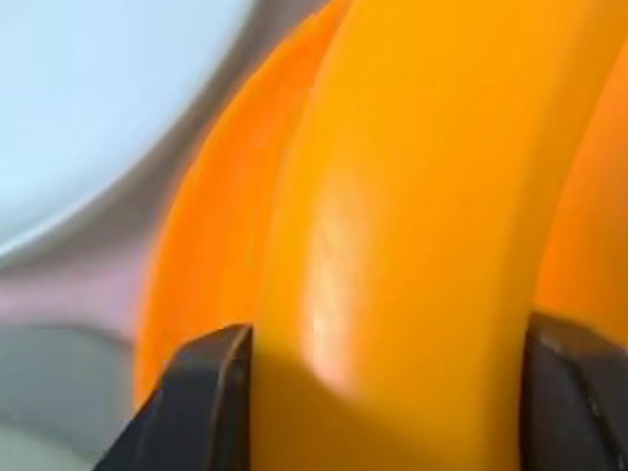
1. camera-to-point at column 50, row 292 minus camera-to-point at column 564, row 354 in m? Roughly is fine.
Looks like 0.12m.
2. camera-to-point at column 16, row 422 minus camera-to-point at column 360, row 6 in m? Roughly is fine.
Looks like 0.10m.
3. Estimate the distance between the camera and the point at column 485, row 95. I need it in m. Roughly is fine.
It's roughly 0.08m from the lens.
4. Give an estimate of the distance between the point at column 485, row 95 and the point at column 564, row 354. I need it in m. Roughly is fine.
About 0.03m apart.
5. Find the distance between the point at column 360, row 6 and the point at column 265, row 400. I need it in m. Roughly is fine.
Roughly 0.05m.
